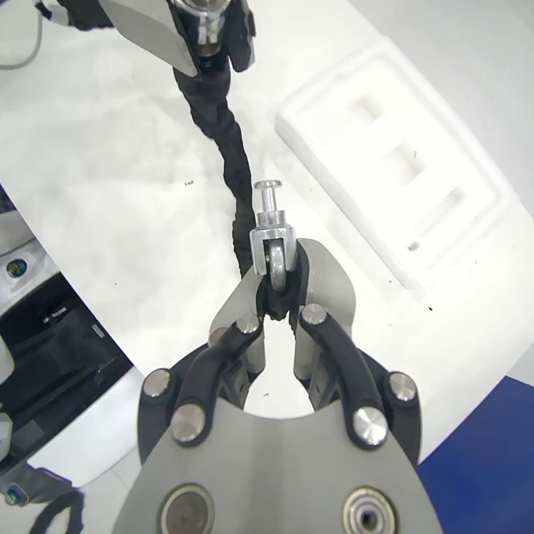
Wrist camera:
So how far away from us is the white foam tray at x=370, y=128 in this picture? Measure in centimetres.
32.2
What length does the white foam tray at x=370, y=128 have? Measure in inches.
12.1
